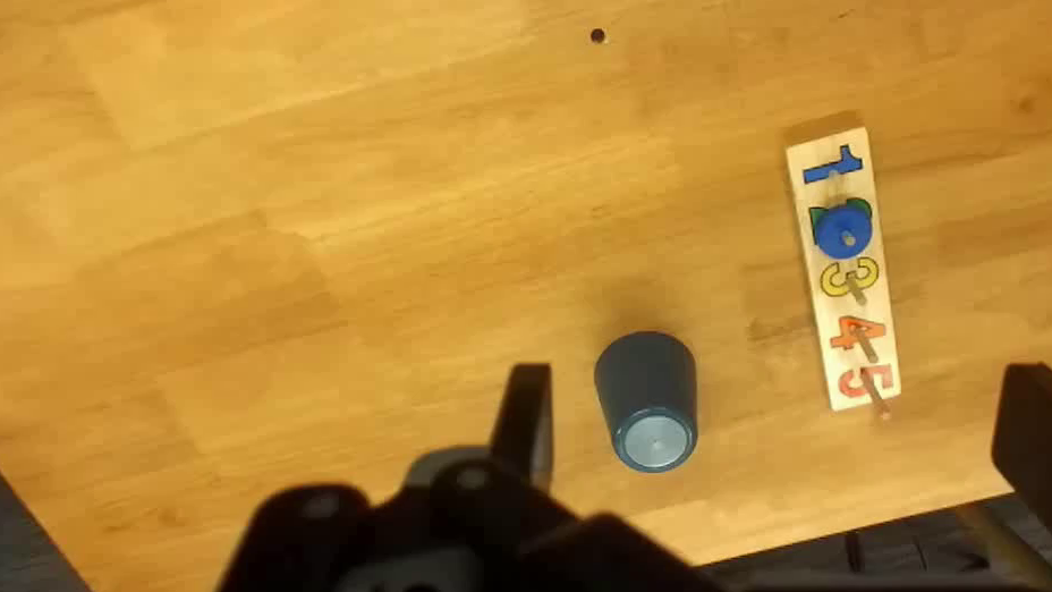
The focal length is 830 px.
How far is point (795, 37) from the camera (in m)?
0.529
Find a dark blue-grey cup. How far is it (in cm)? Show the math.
Position in the image: (646, 390)
Edge pixels: (642, 331), (652, 474)
Apparent size = √((652 − 642)² + (474 − 331)²) = 143 px
Physical size ≈ 10.5 cm
Distance from the camera = focal length × physical size ÷ apparent size = 830 × 10.5 ÷ 143 = 60.9 cm
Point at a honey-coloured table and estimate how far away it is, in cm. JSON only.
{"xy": [357, 176], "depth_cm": 55.8}
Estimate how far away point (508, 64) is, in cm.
52.8
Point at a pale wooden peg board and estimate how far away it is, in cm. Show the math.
Position in the image: (843, 356)
Edge pixels: (808, 279), (885, 268)
Apparent size = √((885 − 808)² + (279 − 268)²) = 78 px
Physical size ≈ 5.7 cm
Distance from the camera = focal length × physical size ÷ apparent size = 830 × 5.7 ÷ 78 = 60.7 cm
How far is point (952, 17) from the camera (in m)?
0.527
